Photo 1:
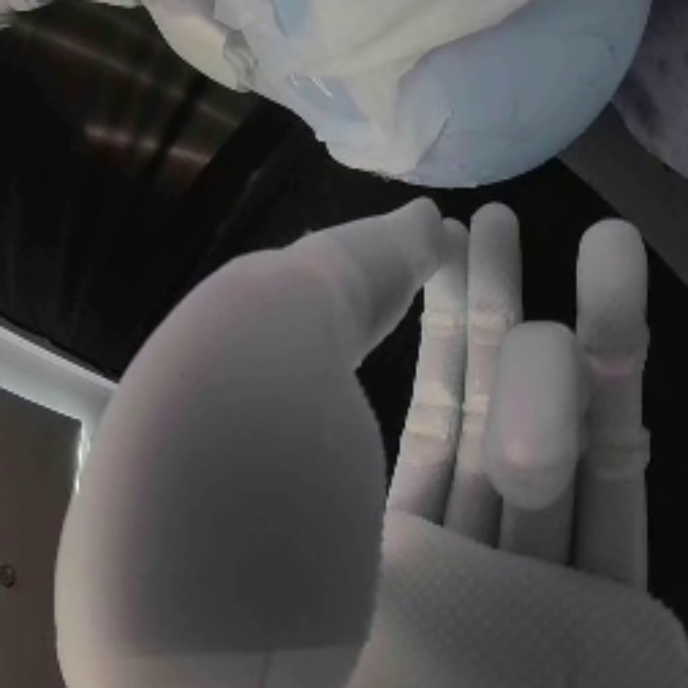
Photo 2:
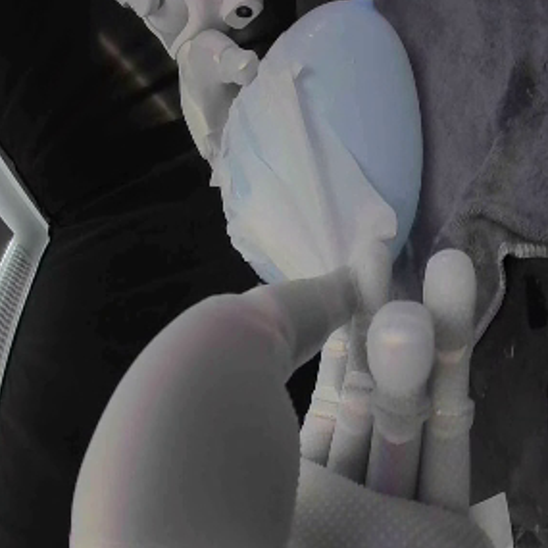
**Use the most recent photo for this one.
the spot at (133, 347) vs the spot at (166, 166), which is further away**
The spot at (166, 166) is the more distant one.

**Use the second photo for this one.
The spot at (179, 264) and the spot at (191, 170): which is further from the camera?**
The spot at (191, 170) is farther.

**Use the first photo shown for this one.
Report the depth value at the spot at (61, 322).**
1.31 m from the camera.

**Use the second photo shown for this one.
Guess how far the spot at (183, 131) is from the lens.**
Looks like 1.19 m.

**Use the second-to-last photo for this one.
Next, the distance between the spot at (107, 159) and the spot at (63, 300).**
Looks like 0.54 m.

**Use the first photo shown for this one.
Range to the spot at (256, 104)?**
Roughly 1.07 m.

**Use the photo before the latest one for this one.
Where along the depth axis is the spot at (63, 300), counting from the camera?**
Maybe 1.26 m.

